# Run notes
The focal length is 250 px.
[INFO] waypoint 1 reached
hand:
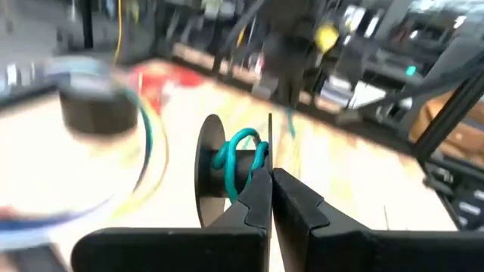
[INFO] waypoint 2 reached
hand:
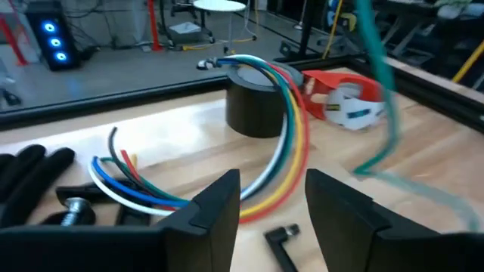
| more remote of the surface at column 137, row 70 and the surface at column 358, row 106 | the surface at column 137, row 70 |
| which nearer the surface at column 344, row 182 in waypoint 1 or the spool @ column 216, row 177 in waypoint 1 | the spool @ column 216, row 177 in waypoint 1 |
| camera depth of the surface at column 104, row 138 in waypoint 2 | 320 mm |
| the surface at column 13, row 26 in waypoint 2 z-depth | 2271 mm |
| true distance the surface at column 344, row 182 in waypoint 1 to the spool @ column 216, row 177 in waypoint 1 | 372 mm |
